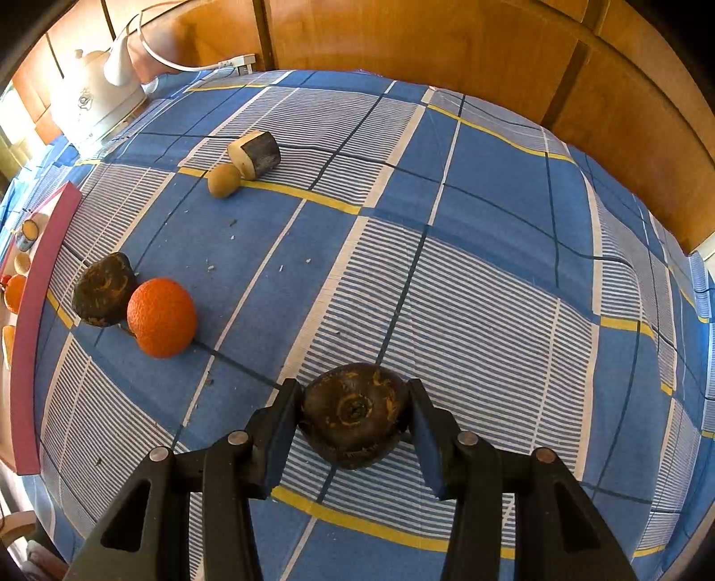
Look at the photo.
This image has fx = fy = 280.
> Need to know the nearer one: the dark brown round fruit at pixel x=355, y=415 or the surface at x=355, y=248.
dark brown round fruit at pixel x=355, y=415
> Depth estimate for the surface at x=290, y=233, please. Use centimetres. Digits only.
15.2
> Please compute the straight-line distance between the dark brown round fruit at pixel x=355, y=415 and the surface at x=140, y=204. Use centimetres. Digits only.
23.0
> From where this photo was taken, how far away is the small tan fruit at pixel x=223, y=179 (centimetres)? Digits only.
15.3
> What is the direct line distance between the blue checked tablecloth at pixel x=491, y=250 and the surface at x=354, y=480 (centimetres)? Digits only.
14.7
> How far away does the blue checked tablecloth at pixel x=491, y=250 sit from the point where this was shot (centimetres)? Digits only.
14.9
